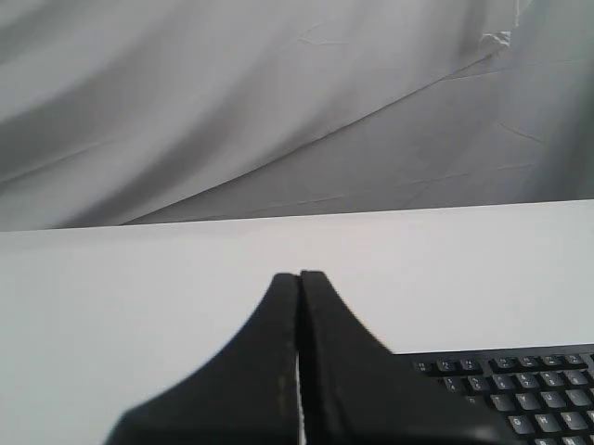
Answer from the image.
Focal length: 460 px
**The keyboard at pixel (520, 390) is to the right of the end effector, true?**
Yes

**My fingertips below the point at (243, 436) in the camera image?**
No

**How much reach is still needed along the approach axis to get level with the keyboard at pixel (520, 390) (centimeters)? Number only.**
8.0

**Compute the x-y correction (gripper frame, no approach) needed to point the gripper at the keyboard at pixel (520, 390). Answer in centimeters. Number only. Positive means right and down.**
(10.9, 9.6)

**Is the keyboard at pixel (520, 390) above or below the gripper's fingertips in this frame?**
Below

